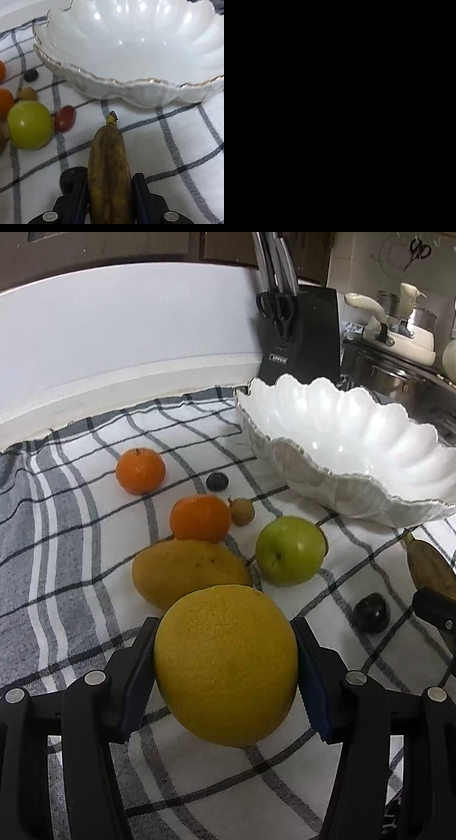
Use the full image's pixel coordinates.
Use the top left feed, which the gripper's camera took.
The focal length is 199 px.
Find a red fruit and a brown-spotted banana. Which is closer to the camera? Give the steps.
Red fruit: at (65, 118), depth ≈ 19.8 cm
Brown-spotted banana: at (111, 189), depth ≈ 10.0 cm
Depths: 10.0 < 19.8
Closer: brown-spotted banana
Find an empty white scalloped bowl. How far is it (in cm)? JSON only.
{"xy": [139, 86], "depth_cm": 13.7}
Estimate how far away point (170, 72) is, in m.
0.243
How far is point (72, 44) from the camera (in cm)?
27.7
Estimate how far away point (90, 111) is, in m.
0.218
